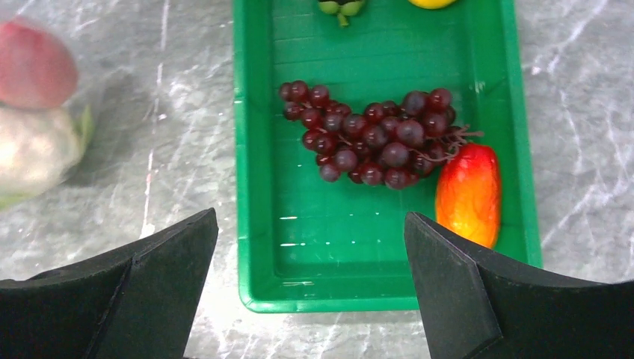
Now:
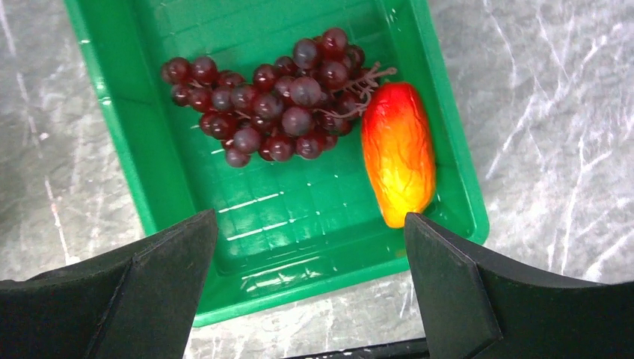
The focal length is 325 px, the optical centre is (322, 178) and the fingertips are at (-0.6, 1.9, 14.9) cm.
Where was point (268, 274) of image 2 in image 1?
[317, 284]
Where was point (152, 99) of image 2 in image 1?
[264, 109]
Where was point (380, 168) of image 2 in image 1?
[451, 212]
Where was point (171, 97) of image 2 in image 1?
[283, 111]
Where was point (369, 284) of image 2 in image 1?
[409, 319]
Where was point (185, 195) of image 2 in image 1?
[267, 195]
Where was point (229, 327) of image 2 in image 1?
[268, 327]
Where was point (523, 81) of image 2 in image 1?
[587, 170]
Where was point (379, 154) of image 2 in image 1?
[454, 200]
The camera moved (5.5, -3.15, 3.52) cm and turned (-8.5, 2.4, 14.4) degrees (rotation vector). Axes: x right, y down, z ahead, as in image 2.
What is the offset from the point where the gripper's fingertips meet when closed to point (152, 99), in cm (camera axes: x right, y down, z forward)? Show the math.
Same point in image 1: (264, 109)
Lens distortion: small
With the camera's turn undone = (264, 109) rotated by (8.5, -2.4, -14.4) degrees = (225, 76)
Disparity in x = 225 - 152 = 73 px
Pixels from centre = 225 - 322 = -97 px
Depth = (focal length * move right - pixels from centre * move ahead) / disparity = (325 * 5.5 - (-97) * 3.52) / 73 = (1787.5 - (-341.44)) / 73 = 2128.94 / 73 = 29.2 cm
Right of the camera = (x - centre x) * depth / focal length = (152 - 322) * 29.2 / 325 = -15.3 cm
Down from the camera = (y - centre y) * depth / focal length = (99 - 178) * 29.2 / 325 = -7.1 cm
From the fingertips = (right, down, depth) - fingertips = (-15.3, -7.1, 29.2) - (-0.6, 1.9, 14.9) = (-14.7, -9.0, 14.3) cm
Would closing now pinch that exact spot? no
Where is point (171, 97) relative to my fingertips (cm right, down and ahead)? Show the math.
Same point in image 1: (283, 111)
Lens distortion: small
With the camera's turn undone = (283, 111) rotated by (8.5, -2.4, -14.4) degrees = (245, 73)
Disparity in x = 245 - 171 = 74 px
Pixels from centre = 245 - 322 = -77 px
Depth = (focal length * move right - pixels from centre * move ahead) / disparity = (325 * 5.5 - (-77) * 3.52) / 74 = (1787.5 - (-271.04)) / 74 = 2058.54 / 74 = 27.8 cm
Right of the camera = (x - centre x) * depth / focal length = (171 - 322) * 27.8 / 325 = -12.9 cm
Down from the camera = (y - centre y) * depth / focal length = (97 - 178) * 27.8 / 325 = -6.9 cm
From the fingertips = (right, down, depth) - fingertips = (-12.9, -6.9, 27.8) - (-0.6, 1.9, 14.9) = (-12.3, -8.8, 12.9) cm
Would closing now pinch that exact spot? no
